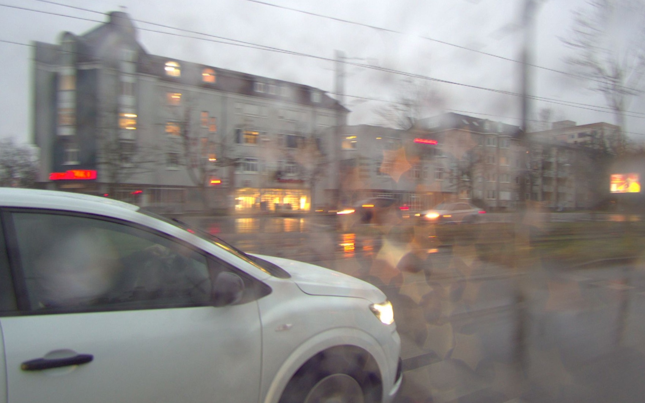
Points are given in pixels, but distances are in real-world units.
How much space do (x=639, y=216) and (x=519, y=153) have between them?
1065 inches

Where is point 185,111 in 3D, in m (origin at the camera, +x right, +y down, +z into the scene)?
(-13.17, -8.28, 35.56)

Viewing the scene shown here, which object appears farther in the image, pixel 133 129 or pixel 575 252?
pixel 133 129

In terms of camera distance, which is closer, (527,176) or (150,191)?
(527,176)

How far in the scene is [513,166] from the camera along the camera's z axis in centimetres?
937

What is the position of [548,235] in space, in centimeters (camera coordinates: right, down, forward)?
(884, 129, 1474)

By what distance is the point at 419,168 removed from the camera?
783 cm

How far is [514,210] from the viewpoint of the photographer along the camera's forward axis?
930 cm

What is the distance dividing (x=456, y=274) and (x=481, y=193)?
61.5 metres

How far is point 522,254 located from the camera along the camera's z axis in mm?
9162

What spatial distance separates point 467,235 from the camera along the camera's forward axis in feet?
47.6

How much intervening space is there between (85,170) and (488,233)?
3466 centimetres

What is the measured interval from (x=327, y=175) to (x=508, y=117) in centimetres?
4086

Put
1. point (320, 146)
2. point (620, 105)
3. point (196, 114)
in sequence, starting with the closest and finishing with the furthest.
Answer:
point (620, 105) → point (196, 114) → point (320, 146)

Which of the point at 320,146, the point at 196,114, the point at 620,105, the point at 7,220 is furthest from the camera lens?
the point at 320,146

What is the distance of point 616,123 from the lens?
11.8m

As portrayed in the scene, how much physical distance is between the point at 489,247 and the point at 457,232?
503 cm

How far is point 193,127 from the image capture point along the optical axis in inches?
1633

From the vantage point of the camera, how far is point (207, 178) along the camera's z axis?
4238cm

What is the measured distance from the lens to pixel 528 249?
1047 centimetres

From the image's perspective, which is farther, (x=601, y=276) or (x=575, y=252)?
(x=575, y=252)

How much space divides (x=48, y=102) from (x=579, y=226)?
144 feet

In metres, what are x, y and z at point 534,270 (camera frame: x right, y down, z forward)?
(4.72, 1.48, 8.41)
